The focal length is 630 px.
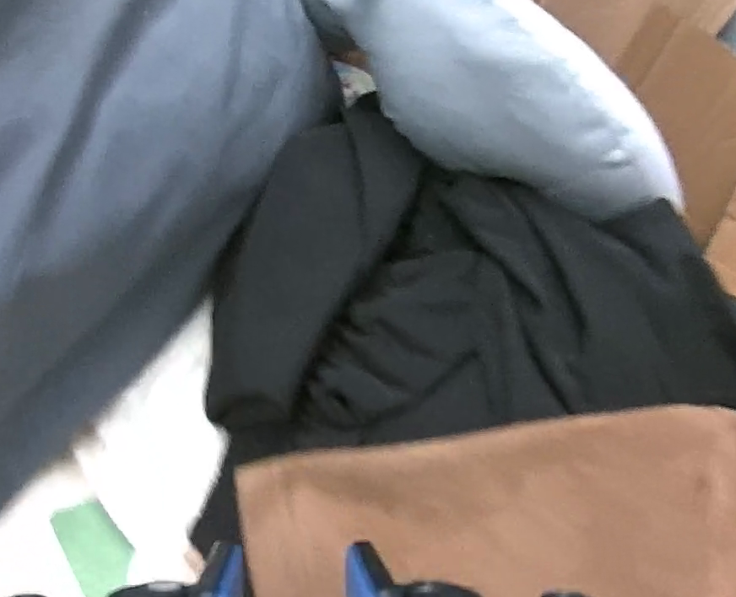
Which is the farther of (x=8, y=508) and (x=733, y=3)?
(x=733, y=3)

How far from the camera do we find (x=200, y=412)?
0.26 meters

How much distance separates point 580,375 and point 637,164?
104 millimetres

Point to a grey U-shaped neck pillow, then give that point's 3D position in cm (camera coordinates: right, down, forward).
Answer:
(482, 68), at (5.0, -10.0, 25.4)

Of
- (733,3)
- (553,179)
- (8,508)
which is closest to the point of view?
(8,508)

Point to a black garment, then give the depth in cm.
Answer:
(466,305), 26.6 cm

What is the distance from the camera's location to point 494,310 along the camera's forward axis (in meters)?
0.26

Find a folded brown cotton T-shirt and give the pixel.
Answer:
[592,516]

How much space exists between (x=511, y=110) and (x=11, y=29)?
0.651ft

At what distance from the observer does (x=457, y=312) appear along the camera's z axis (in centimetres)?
26.5

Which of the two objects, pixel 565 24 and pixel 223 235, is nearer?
pixel 223 235

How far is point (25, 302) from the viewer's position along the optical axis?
193 mm

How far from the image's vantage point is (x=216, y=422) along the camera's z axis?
0.754 ft

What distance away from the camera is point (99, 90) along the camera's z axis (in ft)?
0.67

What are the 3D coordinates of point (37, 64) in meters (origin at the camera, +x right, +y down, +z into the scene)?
(-0.108, -0.085, 0.182)

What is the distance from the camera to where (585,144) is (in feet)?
0.86

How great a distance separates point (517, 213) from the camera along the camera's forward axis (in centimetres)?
28.7

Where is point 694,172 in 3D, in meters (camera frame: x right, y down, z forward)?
(0.258, -0.107, 0.441)

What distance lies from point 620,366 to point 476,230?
0.09 metres
